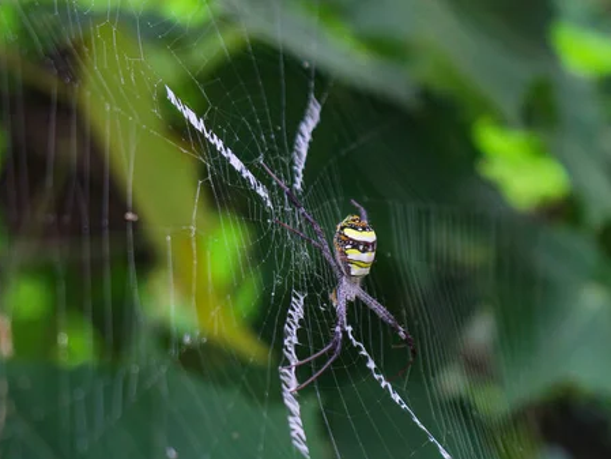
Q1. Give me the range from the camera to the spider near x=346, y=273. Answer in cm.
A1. The spider near x=346, y=273 has a depth from the camera of 20.0 cm.

